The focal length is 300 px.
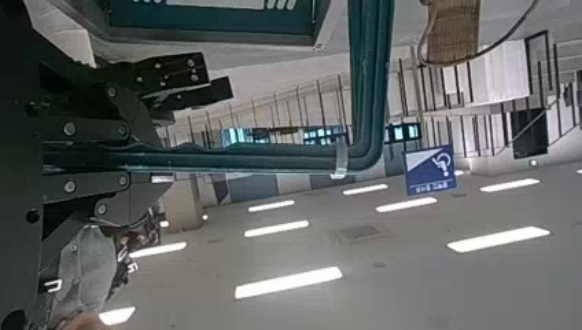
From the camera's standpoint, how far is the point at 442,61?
1.854 metres

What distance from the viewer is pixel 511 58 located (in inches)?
182.09

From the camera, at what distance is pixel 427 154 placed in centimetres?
380.9

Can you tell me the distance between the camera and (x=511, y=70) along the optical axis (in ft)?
15.240

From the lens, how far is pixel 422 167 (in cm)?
378.5

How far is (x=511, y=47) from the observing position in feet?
15.113

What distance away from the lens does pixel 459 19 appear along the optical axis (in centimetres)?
178.3

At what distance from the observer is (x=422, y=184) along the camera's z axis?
3.770 m
